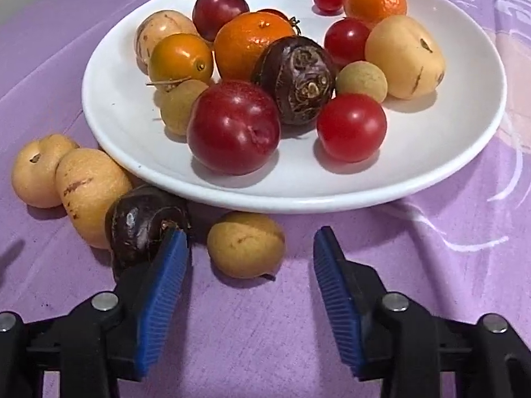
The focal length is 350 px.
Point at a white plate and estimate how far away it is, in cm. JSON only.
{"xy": [452, 140], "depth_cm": 14.1}
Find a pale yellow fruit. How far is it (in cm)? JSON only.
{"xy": [42, 168], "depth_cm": 15.5}
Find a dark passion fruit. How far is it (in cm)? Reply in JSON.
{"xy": [143, 222], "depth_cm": 11.4}
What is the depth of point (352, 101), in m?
0.15
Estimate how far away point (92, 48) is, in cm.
30.1
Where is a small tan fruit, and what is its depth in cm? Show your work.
Position in the image: (245, 245)
Endpoints: (206, 245), (285, 245)
Apparent span = 285 - 206 = 79 px
Actual span ~ 3.0 cm
Distance = focal length * actual span / apparent span = 350 * 3.0 / 79 = 13.3 cm
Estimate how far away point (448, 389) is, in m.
0.09
